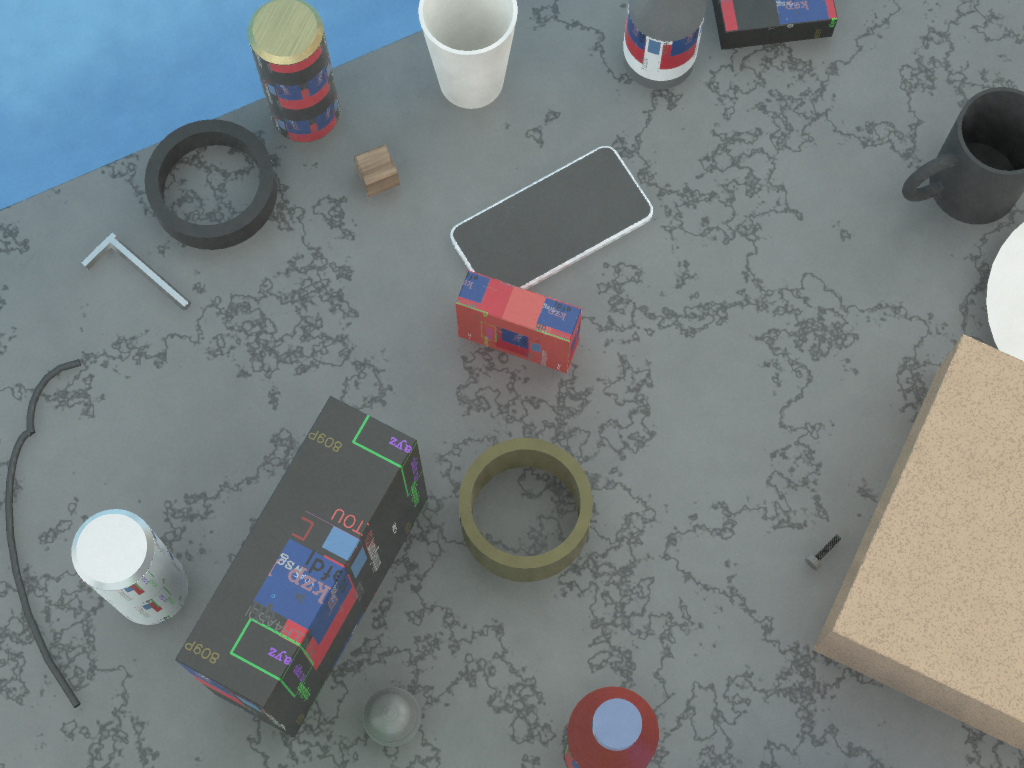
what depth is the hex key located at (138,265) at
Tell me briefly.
I'd estimate 134 centimetres.
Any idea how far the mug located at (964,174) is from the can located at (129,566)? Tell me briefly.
I get 65 centimetres.
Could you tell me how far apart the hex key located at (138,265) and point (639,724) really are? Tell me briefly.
Approximately 52 centimetres.
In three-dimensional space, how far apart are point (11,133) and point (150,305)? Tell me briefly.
approx 32 centimetres
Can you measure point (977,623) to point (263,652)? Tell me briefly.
Somewhere around 47 centimetres.
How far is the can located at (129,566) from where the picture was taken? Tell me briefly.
Its depth is about 114 centimetres.
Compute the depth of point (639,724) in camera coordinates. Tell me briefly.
Close to 109 centimetres.
